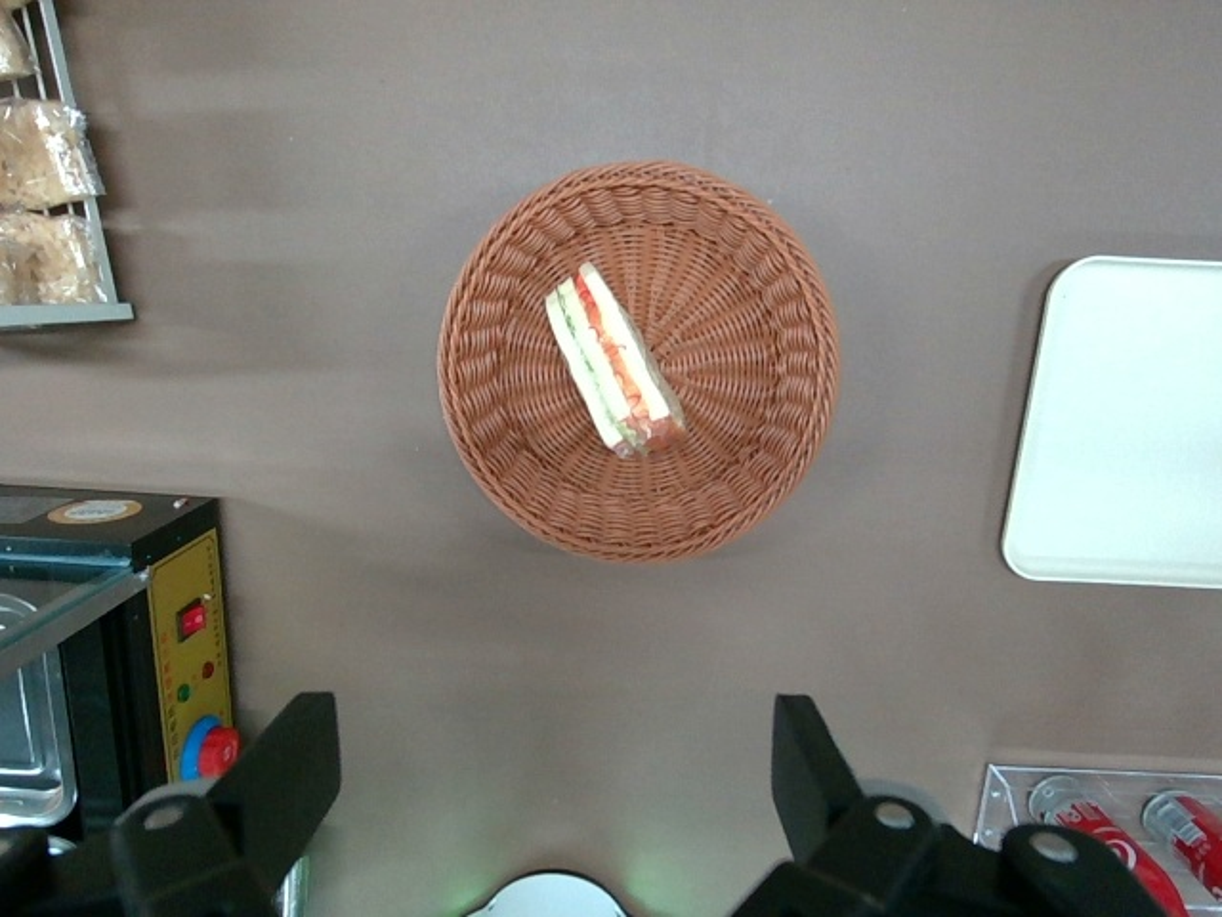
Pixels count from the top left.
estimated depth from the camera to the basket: 57.5 cm.
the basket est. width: 29.0 cm.
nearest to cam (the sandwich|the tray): The sandwich.
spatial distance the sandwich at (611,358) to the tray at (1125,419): 42.9 cm.
